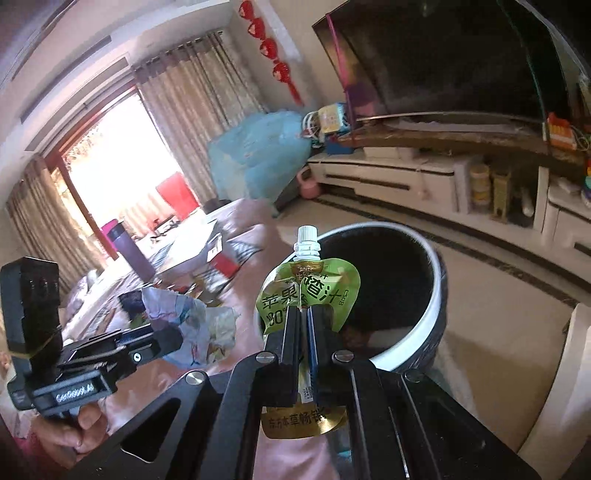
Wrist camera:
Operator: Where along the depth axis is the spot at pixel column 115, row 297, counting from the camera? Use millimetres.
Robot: 632 millimetres
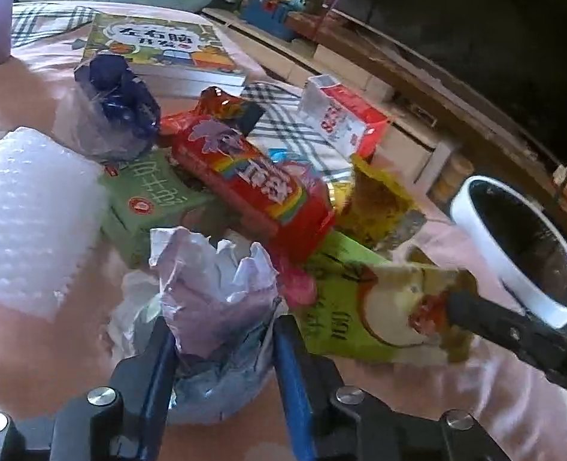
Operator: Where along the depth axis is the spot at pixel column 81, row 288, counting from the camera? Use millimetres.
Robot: 160 millimetres
